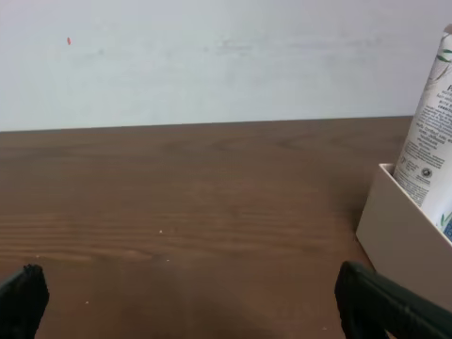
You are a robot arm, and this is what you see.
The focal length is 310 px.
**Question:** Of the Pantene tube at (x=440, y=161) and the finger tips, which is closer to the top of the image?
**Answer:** the Pantene tube at (x=440, y=161)

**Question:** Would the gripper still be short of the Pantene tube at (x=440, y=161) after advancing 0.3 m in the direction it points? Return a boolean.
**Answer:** false

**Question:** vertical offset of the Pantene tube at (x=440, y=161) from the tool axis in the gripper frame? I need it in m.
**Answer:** down 0.022 m

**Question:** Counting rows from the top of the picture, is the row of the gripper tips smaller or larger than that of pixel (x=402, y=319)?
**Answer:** smaller

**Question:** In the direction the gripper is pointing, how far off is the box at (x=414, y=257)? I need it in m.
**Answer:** around 0.109 m

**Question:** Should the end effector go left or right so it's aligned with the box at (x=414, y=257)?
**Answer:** right

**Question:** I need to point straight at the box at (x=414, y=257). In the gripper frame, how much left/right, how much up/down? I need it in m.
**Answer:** right 0.178 m, down 0.090 m

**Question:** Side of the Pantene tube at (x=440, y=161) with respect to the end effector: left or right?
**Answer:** right

